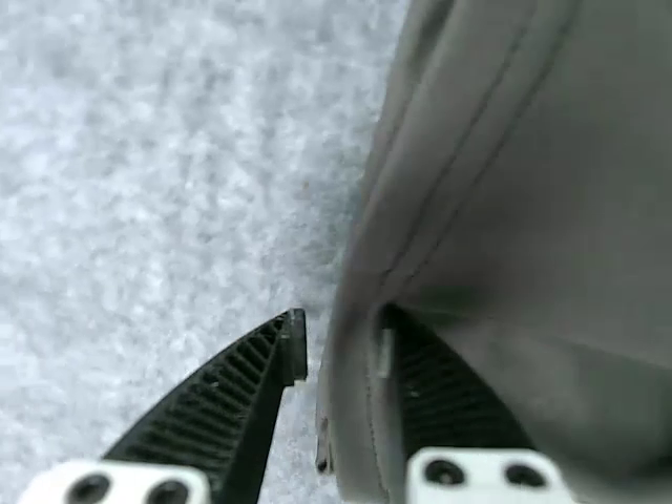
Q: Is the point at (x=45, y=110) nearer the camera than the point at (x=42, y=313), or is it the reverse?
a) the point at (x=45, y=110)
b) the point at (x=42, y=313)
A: a) the point at (x=45, y=110)
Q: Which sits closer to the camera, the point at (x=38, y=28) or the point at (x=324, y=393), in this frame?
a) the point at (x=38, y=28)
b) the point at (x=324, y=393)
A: a) the point at (x=38, y=28)
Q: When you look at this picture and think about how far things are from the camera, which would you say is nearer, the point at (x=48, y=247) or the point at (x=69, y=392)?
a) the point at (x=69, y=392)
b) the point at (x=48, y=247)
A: b) the point at (x=48, y=247)
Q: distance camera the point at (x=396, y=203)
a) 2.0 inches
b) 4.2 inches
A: b) 4.2 inches
